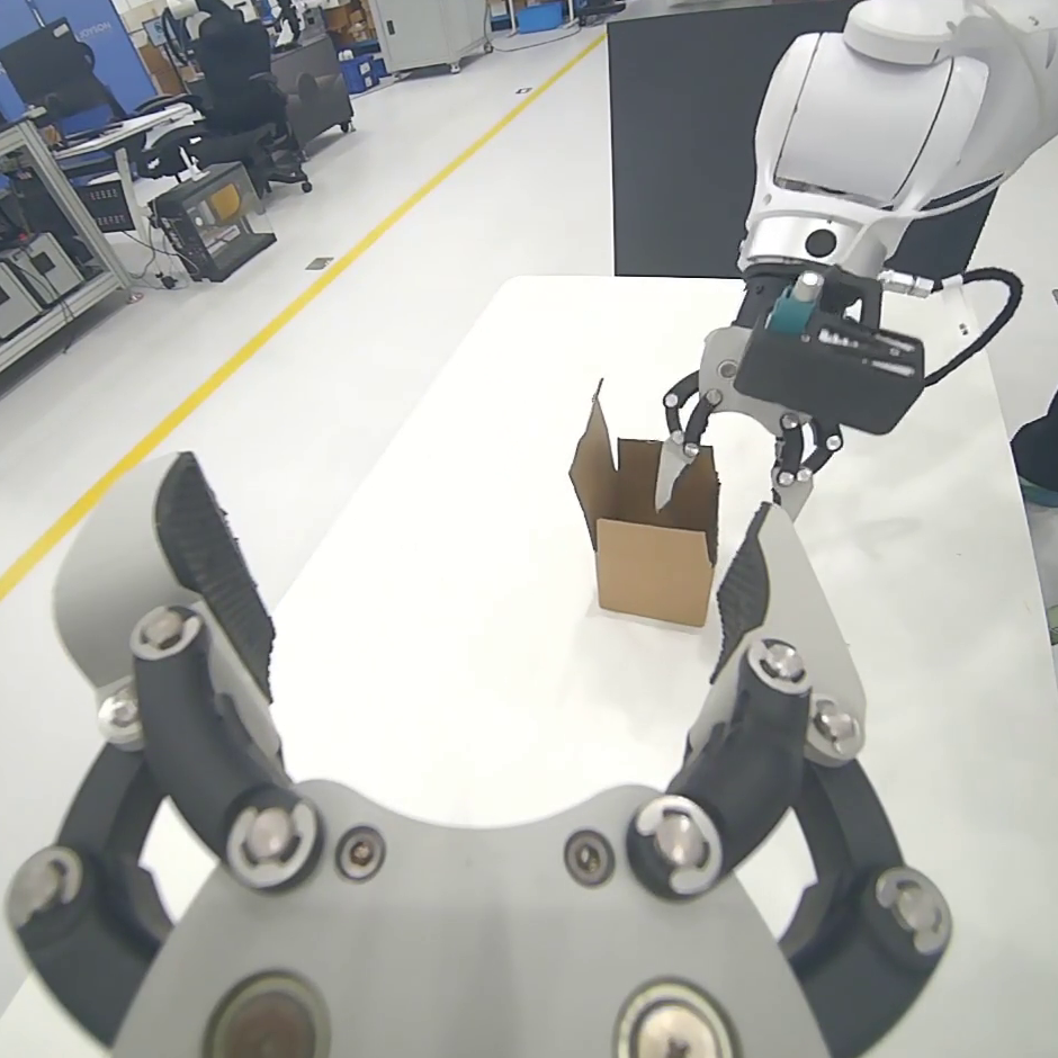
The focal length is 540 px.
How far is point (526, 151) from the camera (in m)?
3.199
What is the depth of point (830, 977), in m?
0.064
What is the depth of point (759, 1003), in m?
0.049
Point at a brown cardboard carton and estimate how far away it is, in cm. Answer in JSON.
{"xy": [655, 561], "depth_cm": 37.7}
